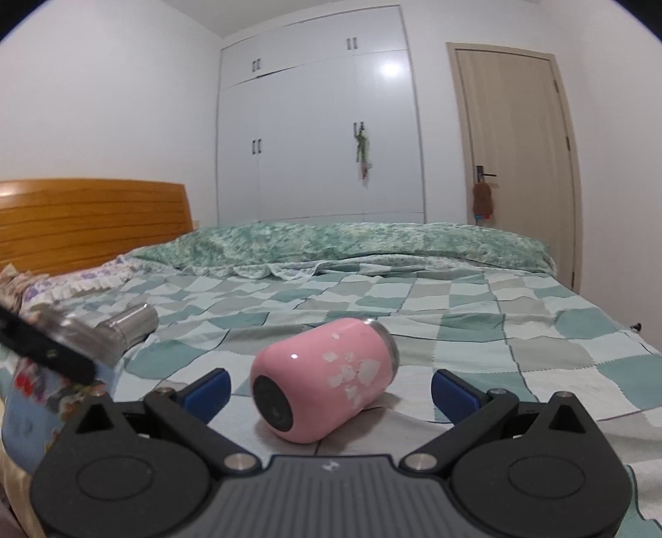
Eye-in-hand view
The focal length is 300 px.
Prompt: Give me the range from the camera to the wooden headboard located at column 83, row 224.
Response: 1.24 meters

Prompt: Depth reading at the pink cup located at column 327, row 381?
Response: 0.21 meters

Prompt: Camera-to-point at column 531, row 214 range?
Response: 1.80 meters

